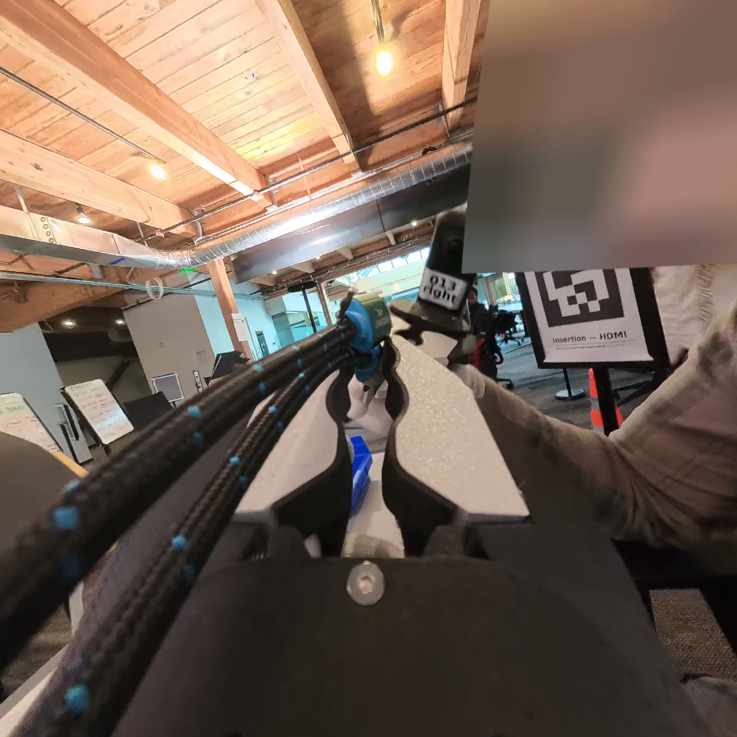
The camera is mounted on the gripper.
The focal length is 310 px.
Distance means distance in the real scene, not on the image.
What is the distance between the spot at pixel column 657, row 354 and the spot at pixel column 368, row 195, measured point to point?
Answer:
3.90m
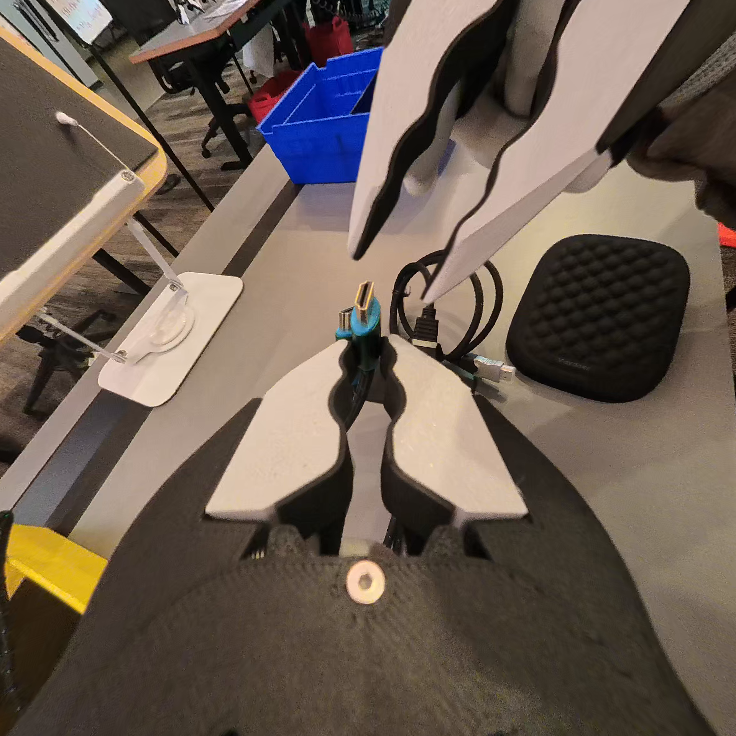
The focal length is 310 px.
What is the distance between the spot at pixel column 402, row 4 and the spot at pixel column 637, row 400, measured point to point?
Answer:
0.31m
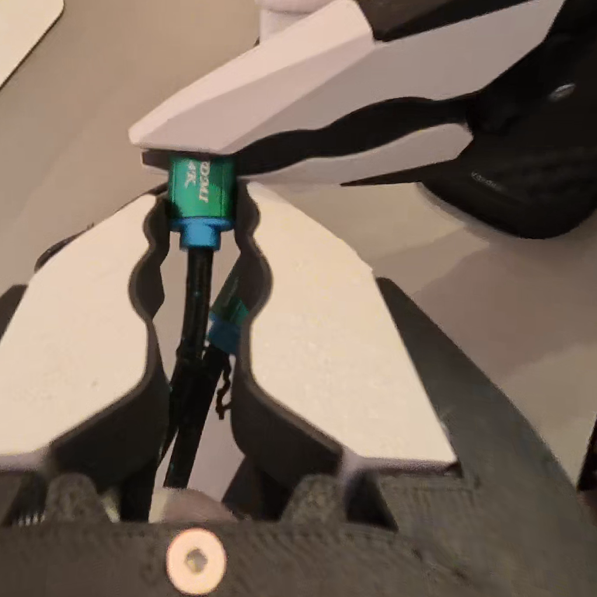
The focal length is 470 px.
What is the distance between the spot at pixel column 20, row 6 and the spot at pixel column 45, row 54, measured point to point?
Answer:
0.08m
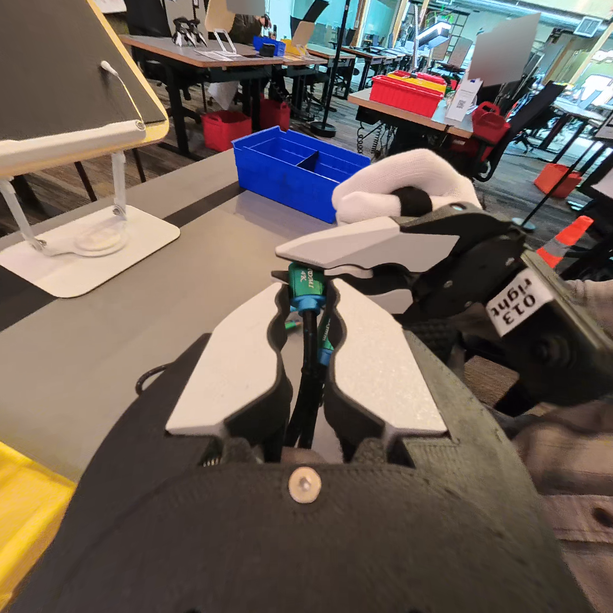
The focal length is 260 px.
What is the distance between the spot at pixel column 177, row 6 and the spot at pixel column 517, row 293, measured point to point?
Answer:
4.62m
